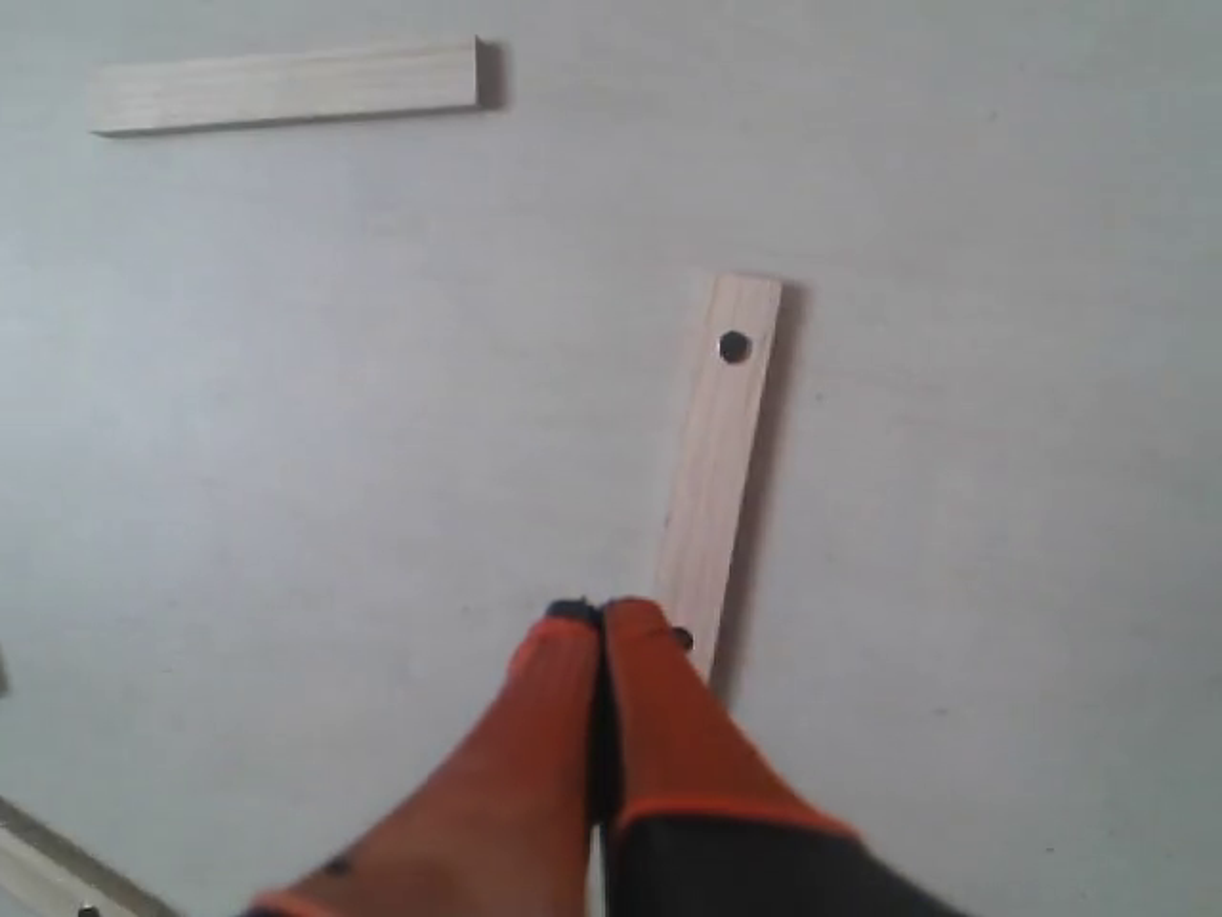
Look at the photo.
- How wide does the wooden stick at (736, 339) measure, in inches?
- approximately 0.7 in
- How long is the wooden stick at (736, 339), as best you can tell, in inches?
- approximately 3.5 in
